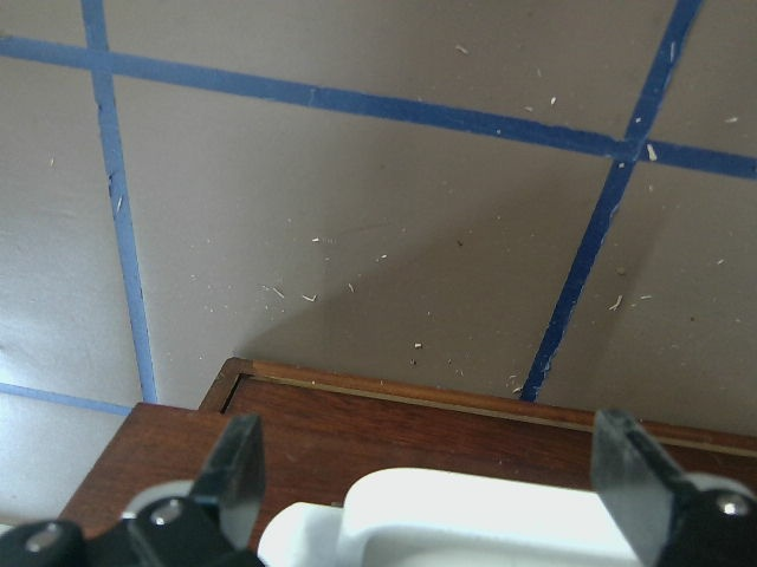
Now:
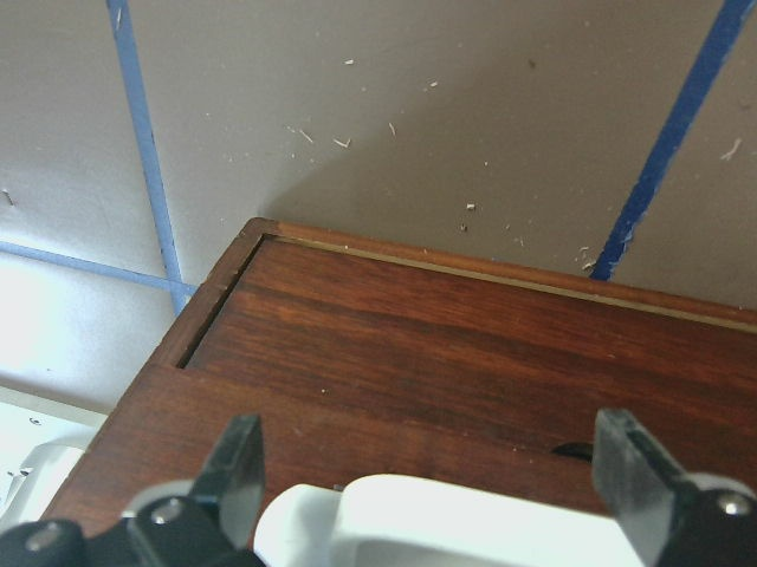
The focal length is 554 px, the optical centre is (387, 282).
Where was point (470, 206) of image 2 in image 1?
[417, 345]
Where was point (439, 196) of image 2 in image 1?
[391, 338]
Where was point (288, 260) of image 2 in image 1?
[262, 398]
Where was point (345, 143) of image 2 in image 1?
[312, 298]
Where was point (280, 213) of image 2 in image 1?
[254, 353]
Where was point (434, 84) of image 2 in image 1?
[384, 256]
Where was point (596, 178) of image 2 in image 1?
[517, 324]
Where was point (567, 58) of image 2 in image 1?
[486, 240]
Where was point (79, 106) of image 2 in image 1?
[76, 269]
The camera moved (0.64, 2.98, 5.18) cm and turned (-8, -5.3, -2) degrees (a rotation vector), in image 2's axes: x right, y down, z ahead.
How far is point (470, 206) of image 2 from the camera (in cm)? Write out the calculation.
In image 1: (417, 345)
Lens distortion: small
Without the rotation = (417, 345) rotated by (8, 5.3, 2) degrees = (468, 269)
Shift in y = 269 − 206 = 63 px
Pixels from centre = 269 − 282 = -13 px
Depth = (focal length × move down − pixels from centre × move ahead) ÷ shift = (554 × 2.98 − (-13) × 5.18) ÷ 63 = (1650.92 − (-67.34)) ÷ 63 = 1718.26 ÷ 63 = 27.3 cm
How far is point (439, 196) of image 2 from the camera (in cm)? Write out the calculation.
In image 1: (391, 338)
Lens distortion: small
Without the rotation = (391, 338) rotated by (8, 5.3, 2) degrees = (442, 261)
Shift in y = 261 − 196 = 65 px
Pixels from centre = 261 − 282 = -21 px
Depth = (focal length × move down − pixels from centre × move ahead) ÷ shift = (554 × 2.98 − (-21) × 5.18) ÷ 65 = (1650.92 − (-108.78)) ÷ 65 = 1759.7 ÷ 65 = 27.1 cm
